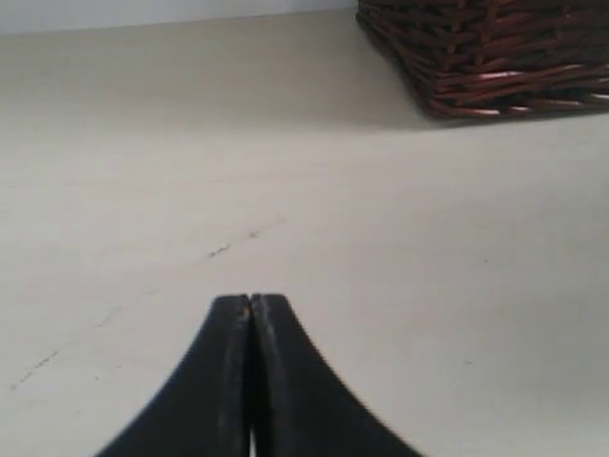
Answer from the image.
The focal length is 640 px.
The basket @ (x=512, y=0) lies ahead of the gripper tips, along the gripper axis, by 33 centimeters.
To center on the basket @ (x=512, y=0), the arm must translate right.
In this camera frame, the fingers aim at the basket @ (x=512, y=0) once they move up.
